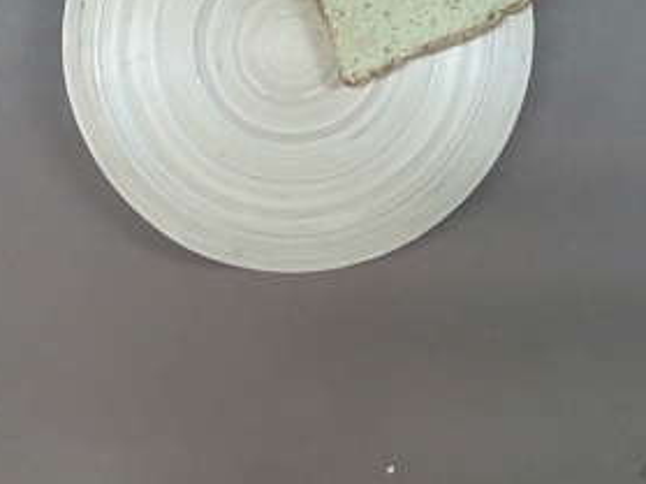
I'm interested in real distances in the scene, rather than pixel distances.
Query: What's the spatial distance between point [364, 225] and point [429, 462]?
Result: Estimated: 7.5 in.
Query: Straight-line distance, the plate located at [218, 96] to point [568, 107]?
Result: Approximately 9.6 in.
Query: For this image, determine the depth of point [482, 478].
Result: Somewhere near 27.4 in.
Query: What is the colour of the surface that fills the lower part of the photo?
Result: The surface is a brownish grey.
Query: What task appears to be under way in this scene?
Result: The task appears to involve placing a slice of bread on a plate or picking it up from there, although the photo does not show which.
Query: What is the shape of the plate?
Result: Round, partly out of frame
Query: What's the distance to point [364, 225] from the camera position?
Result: Around 24.9 in.
